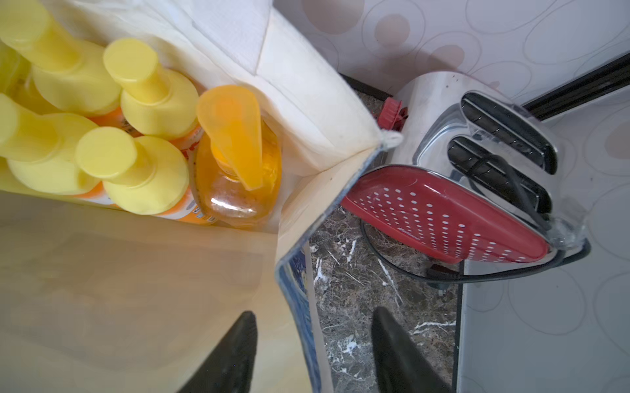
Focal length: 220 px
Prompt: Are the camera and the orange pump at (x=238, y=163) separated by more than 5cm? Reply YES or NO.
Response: YES.

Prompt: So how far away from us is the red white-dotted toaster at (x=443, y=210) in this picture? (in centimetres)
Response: About 25.3cm.

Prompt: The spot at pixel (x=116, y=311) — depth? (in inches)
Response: About 8.2in.

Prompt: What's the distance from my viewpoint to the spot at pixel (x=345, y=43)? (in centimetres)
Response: About 41.8cm.

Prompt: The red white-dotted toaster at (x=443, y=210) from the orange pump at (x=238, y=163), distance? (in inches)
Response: About 9.3in.

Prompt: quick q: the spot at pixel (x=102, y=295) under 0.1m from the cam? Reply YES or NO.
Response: NO.

